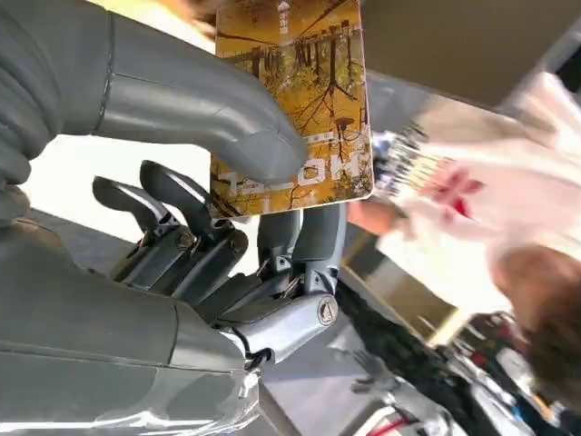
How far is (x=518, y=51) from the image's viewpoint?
27.0 centimetres

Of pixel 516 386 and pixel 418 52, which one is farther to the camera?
pixel 516 386

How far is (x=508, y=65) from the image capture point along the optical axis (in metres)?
0.269

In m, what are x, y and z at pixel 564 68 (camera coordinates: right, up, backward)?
(1.885, 1.029, -2.636)

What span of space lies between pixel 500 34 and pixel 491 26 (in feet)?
0.046

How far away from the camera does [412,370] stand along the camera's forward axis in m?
1.839

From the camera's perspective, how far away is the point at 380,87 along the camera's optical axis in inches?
22.07

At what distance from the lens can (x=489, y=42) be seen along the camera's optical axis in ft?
0.954

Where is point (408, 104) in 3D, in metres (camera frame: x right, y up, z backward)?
(0.190, 0.181, -0.624)

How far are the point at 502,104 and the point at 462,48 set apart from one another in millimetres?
75

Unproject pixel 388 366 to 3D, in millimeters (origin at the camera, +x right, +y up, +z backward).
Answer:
(477, -725, -1894)

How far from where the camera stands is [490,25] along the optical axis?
299mm

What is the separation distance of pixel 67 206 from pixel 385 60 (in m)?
0.324

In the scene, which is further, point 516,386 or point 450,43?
point 516,386

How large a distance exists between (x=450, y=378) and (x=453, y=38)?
6.391 feet

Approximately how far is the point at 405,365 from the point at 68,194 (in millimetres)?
1834

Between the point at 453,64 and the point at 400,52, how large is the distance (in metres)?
0.062

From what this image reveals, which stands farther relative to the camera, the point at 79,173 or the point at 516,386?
the point at 516,386

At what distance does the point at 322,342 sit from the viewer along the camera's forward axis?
3425 mm

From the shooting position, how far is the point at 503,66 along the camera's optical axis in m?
0.272

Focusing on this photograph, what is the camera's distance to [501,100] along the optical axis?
0.258 m
